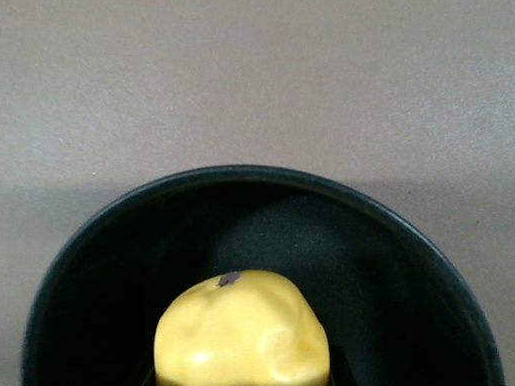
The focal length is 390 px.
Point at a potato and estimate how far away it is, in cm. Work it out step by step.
Location: (241, 360)
Endpoints: (154, 364), (330, 364)
Size in pixels = 330 - 154 = 176 px
Actual size: about 6.0 cm
Depth = focal length * actual size / size in pixels = 390 * 6.0 / 176 = 13.3 cm
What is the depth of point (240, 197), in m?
0.207
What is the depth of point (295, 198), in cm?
20.3
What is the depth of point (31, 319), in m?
0.144
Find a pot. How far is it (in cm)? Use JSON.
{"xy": [278, 225], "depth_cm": 20.8}
